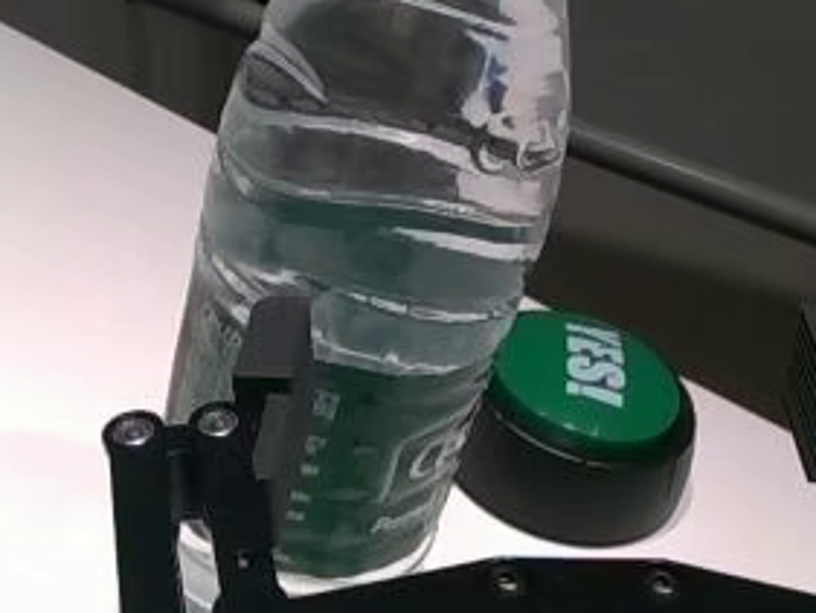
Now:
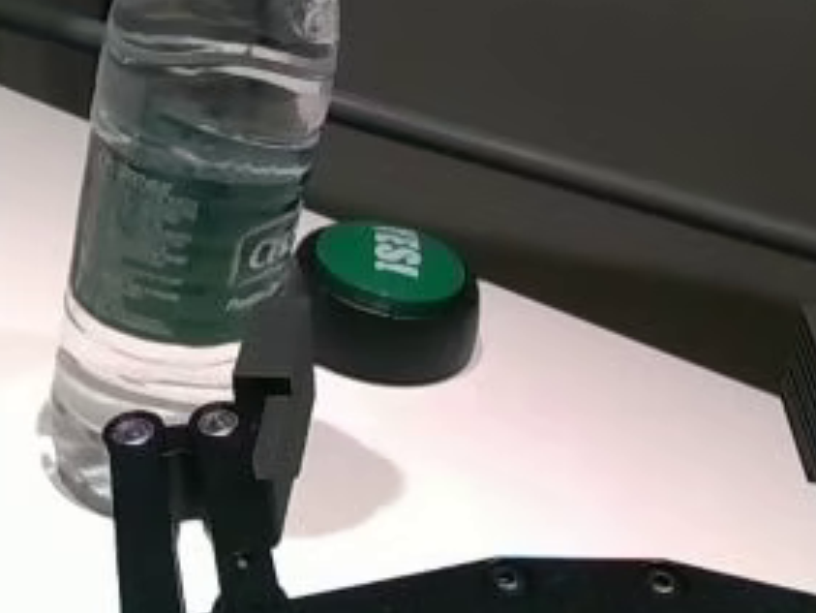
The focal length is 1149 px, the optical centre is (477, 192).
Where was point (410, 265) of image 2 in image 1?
[612, 389]
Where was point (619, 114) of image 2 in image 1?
out of view
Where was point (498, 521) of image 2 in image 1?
out of view
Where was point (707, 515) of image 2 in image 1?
out of view
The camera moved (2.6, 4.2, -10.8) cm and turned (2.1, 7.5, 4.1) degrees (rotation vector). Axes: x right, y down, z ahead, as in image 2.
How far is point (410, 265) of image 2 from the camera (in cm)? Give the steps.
Match in image 1: (612, 389)
Lens distortion: small
Without the rotation = (612, 389) rotated by (-2.1, -7.5, -4.1) degrees = (477, 426)
Shift in y = 426 - 265 = 161 px
Pixels from centre = 426 - 192 = 234 px
Depth = (focal length * move down - pixels from centre * move ahead) / shift = (1149 * 4.2 - 234 * (-10.8)) / 161 = (4825.8 - (-2527.2)) / 161 = 7353 / 161 = 45.7 cm
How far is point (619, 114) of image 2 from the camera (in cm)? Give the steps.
Match in image 1: out of view, so can't triangulate
Depth ~ 100.1 cm
